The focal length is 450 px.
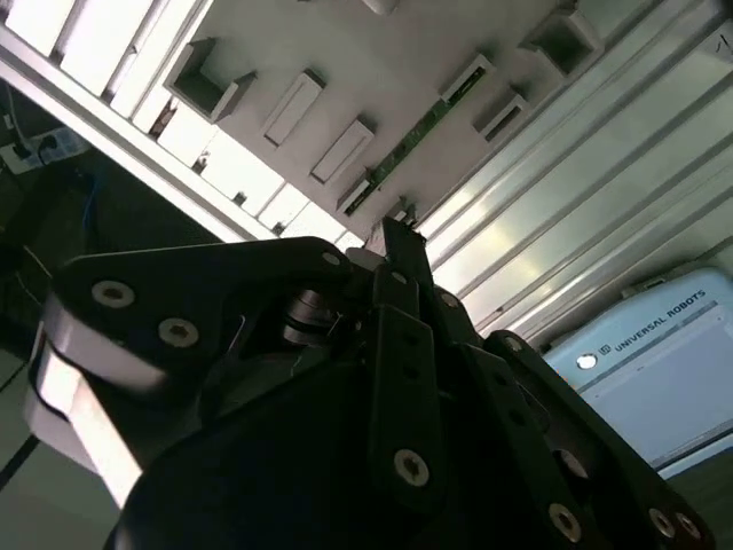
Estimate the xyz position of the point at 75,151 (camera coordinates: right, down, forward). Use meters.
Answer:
(-0.755, -0.314, 1.168)

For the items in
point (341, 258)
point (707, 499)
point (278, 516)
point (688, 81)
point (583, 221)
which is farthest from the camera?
point (707, 499)

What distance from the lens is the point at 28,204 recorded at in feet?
4.073

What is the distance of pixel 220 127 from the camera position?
33.4cm

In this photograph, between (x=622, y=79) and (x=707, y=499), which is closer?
(x=622, y=79)

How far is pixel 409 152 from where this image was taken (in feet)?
1.094

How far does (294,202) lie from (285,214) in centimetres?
1.4

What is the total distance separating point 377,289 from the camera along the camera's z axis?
112mm

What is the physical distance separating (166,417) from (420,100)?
29.4cm

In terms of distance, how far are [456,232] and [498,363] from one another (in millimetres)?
285

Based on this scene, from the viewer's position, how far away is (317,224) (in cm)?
38.0

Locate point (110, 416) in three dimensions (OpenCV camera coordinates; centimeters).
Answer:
(-3.8, 2.1, 6.7)

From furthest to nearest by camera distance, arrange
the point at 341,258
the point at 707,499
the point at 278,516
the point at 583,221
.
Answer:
the point at 707,499 → the point at 583,221 → the point at 341,258 → the point at 278,516

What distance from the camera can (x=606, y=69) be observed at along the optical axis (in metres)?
0.308

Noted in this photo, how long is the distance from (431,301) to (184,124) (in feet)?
0.954

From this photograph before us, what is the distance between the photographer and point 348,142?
1.071ft

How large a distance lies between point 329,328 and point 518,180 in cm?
28.5

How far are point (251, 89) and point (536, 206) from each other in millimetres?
235

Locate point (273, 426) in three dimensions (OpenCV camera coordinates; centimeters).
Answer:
(-1.4, 2.3, 6.8)

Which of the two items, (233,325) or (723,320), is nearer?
(233,325)

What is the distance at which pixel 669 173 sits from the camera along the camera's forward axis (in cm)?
34.3

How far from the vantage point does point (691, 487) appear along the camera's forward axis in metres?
1.565
